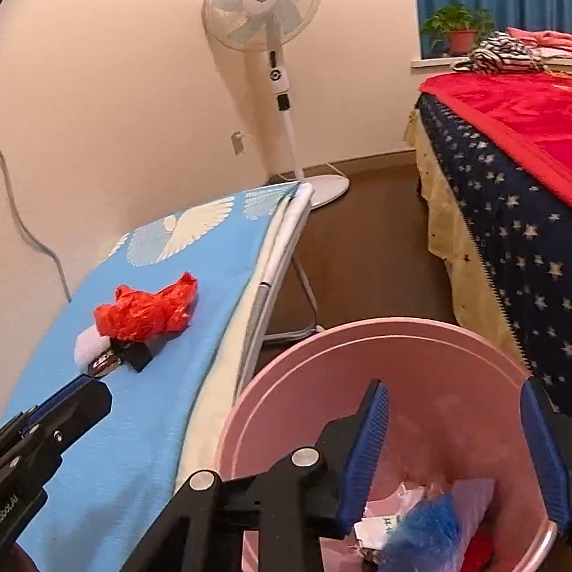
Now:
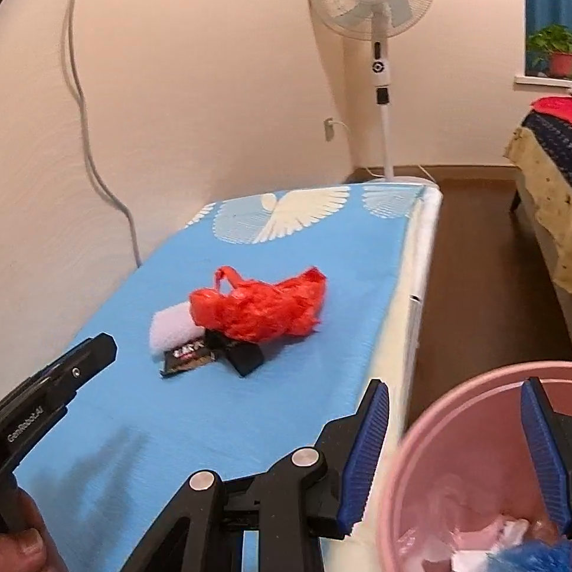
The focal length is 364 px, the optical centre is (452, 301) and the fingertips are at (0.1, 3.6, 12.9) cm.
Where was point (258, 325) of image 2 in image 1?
[137, 325]
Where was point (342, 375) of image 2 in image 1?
[195, 356]
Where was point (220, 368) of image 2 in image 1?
[124, 368]
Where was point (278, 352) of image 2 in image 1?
[162, 347]
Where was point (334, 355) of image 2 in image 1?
[195, 342]
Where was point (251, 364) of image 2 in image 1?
[142, 361]
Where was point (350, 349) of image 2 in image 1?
[205, 334]
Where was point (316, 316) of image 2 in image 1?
[186, 312]
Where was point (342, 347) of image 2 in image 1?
[201, 334]
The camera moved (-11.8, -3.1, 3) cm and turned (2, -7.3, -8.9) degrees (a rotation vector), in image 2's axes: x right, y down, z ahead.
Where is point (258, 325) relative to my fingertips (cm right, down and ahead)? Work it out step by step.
Same point in image 1: (137, 325)
Lens distortion: too large to triangulate
Depth ≈ 25.7 cm
Right of the camera ≈ -15.4 cm
Down from the camera ≈ 1.9 cm
From the fingertips = (right, down, depth) - fingertips = (-15.4, 1.9, 25.7) - (0.1, 3.6, 12.9) = (-15.5, -1.7, 12.8) cm
Between the fingers? no
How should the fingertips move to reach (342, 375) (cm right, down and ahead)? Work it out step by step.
Same point in image 1: (195, 356)
Lens distortion: too large to triangulate
Depth ≈ 26.3 cm
Right of the camera ≈ -8.4 cm
Down from the camera ≈ 5.7 cm
From the fingertips = (right, down, depth) - fingertips = (-8.4, 5.7, 26.3) - (0.1, 3.6, 12.9) = (-8.5, 2.1, 13.4) cm
Between the fingers? no
